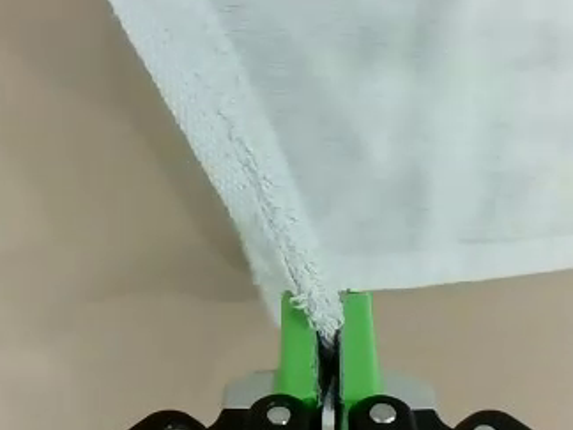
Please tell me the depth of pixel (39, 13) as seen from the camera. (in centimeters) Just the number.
19.2

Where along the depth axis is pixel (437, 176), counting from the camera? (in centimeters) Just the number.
23.5

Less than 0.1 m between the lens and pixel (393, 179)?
No

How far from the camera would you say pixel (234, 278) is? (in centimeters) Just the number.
24.2

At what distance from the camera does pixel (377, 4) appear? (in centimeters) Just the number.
19.8

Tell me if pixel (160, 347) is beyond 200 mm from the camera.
Yes

